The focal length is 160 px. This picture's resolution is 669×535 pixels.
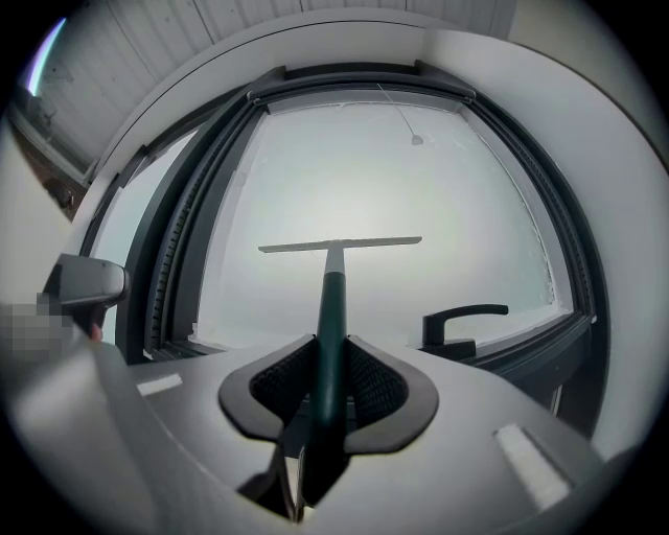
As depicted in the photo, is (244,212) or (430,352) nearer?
(430,352)

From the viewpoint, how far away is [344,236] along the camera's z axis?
0.25 meters

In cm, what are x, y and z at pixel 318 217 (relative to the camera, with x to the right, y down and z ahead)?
(-3.0, -7.7, 26.7)

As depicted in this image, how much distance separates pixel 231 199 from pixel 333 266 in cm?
32.0

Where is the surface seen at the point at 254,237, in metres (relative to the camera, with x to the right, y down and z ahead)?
(-0.147, -0.045, 0.267)

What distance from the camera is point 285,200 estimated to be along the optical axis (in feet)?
0.94

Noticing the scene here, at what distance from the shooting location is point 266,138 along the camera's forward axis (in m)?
0.38

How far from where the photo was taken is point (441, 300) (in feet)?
0.67

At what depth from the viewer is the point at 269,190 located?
0.30 metres

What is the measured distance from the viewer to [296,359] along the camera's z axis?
8.2cm

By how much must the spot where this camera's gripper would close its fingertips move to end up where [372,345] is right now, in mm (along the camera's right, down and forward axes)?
(30, -2, -17)

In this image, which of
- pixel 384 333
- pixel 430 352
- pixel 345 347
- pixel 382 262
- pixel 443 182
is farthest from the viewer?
pixel 443 182

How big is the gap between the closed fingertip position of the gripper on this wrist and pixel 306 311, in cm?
11.8

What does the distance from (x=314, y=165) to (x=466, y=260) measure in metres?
0.35

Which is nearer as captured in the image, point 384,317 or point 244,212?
point 384,317

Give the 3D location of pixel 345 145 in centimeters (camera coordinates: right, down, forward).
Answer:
(2.3, -28.1, 33.1)

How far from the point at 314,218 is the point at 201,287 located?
248mm

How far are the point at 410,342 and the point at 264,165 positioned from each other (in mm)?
462

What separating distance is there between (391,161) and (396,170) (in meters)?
0.03

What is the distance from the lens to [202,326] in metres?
0.22

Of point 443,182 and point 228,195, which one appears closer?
point 443,182

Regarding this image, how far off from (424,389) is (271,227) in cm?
29.2

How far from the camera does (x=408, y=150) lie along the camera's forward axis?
311 millimetres

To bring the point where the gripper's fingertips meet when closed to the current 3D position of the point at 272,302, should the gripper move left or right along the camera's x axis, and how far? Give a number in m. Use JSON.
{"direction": "left", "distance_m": 0.089}

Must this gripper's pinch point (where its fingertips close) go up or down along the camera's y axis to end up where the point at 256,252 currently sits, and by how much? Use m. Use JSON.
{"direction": "up", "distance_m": 0.070}

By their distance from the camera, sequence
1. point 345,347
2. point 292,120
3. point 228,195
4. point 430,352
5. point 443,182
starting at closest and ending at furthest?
point 345,347 < point 430,352 < point 443,182 < point 228,195 < point 292,120

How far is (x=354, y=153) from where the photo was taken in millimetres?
318
